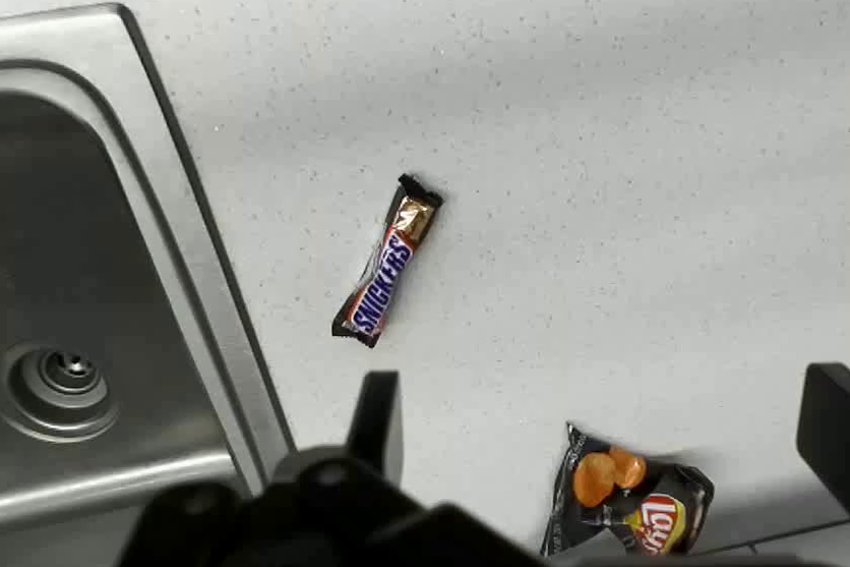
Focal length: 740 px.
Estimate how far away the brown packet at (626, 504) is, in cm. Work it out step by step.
Actual size ≈ 13.5 cm
Endpoints: (554, 488), (703, 521)
Size in pixels = √((703 − 554)² + (521 − 488)²) = 153 px
Depth = focal length × actual size ÷ size in pixels = 740 × 13.5 ÷ 153 = 65.3 cm
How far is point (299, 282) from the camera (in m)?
0.53
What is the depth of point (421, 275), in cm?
54.5
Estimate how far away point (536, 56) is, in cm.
48.0
